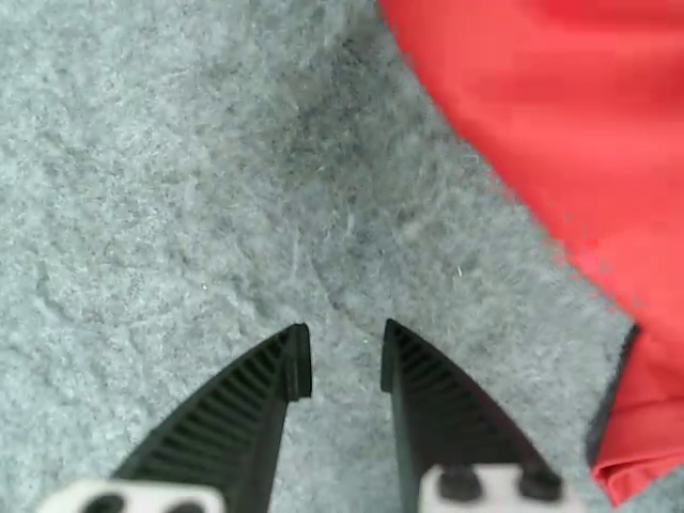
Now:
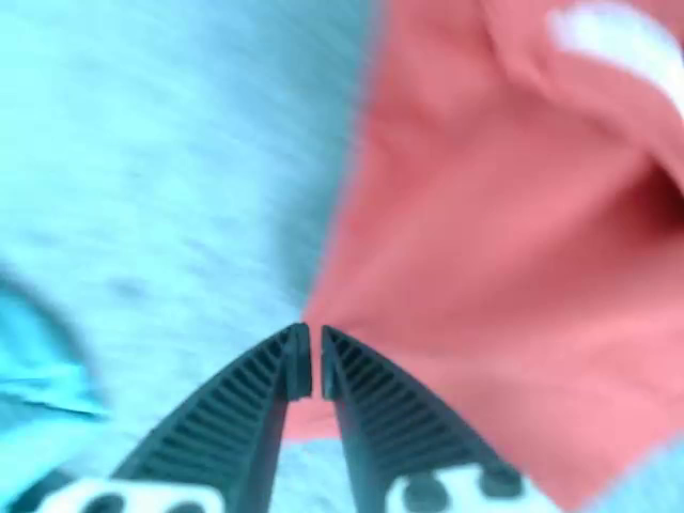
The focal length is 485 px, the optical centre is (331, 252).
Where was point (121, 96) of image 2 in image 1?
out of view
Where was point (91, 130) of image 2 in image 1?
out of view
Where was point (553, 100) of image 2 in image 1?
out of view
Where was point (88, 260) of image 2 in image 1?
out of view
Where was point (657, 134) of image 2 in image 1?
out of view
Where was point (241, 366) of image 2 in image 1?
on the gripper
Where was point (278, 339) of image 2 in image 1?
on the gripper
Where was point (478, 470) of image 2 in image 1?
on the gripper
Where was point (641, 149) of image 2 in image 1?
out of view
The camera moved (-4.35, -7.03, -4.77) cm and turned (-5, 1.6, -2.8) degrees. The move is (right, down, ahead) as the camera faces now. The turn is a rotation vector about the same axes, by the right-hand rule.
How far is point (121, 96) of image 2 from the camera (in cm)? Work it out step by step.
In image 1: out of view, so can't triangulate
Depth ≈ 16.5 cm
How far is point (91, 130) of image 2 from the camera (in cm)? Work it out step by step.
In image 1: out of view, so can't triangulate
Depth ≈ 17.0 cm
